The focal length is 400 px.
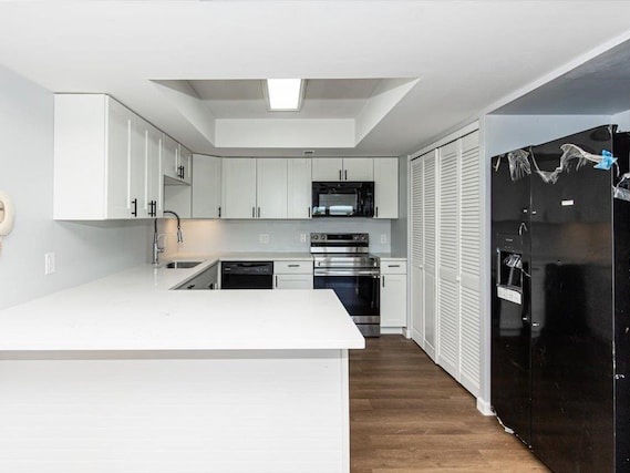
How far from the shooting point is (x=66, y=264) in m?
2.34

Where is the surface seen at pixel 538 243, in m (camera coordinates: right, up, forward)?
(1.15, -0.03, 2.10)

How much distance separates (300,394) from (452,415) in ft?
4.70

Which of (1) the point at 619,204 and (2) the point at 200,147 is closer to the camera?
(1) the point at 619,204

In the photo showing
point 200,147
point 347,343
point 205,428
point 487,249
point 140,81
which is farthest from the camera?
point 200,147

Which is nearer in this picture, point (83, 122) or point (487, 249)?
point (83, 122)

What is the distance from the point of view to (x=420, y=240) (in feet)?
13.0

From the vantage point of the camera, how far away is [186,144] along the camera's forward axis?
146 inches

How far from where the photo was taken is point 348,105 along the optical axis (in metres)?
3.41

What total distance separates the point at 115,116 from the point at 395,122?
1874mm

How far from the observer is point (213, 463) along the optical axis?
67.3 inches

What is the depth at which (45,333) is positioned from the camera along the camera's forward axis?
143cm

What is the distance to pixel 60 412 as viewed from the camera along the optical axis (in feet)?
5.45

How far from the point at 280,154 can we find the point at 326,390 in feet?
10.1

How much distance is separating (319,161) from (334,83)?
166cm

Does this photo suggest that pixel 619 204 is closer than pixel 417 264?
Yes

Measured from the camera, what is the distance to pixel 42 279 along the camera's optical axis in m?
2.09

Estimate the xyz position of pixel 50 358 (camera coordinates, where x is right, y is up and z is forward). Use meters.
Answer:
(-1.13, -0.52, 1.66)

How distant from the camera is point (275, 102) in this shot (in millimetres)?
3003

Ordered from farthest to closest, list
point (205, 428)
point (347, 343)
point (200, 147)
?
point (200, 147) → point (205, 428) → point (347, 343)

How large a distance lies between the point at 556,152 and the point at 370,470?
1835 mm

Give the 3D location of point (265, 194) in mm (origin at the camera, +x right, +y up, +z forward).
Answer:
(-565, 475, 4498)

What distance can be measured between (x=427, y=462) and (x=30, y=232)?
7.88ft
